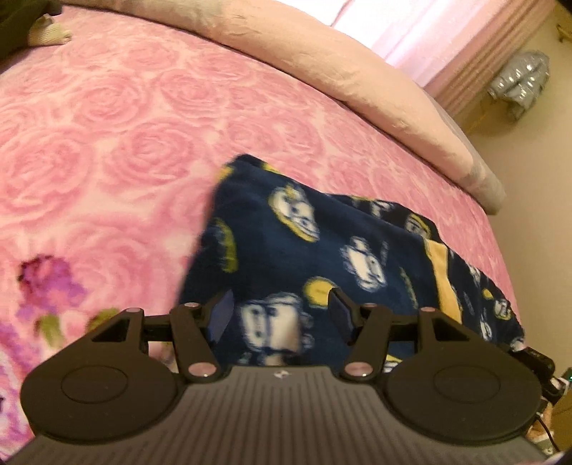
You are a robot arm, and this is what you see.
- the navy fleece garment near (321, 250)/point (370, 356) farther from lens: The navy fleece garment near (321, 250).
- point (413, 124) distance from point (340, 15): 1.23 m.
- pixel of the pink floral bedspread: (107, 142)
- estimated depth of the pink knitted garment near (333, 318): Pink knitted garment not visible.
